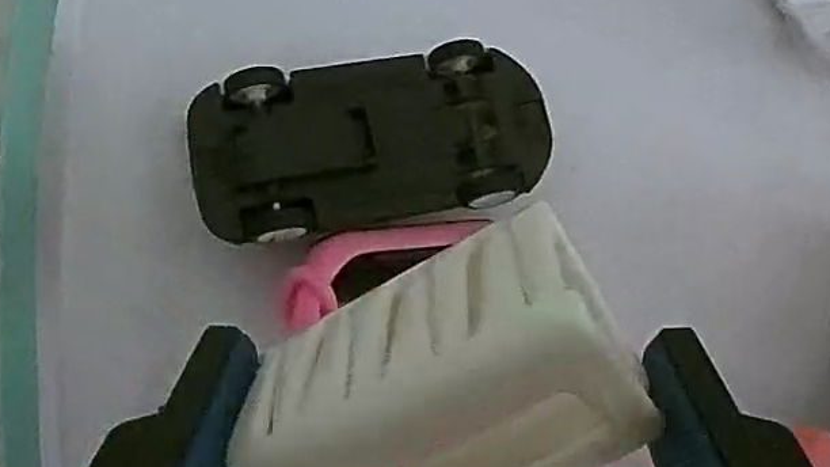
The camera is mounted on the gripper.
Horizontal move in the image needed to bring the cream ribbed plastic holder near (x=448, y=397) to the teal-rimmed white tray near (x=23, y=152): left.
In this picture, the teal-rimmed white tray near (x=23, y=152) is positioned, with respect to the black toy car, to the left.
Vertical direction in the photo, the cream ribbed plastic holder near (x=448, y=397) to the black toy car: up.
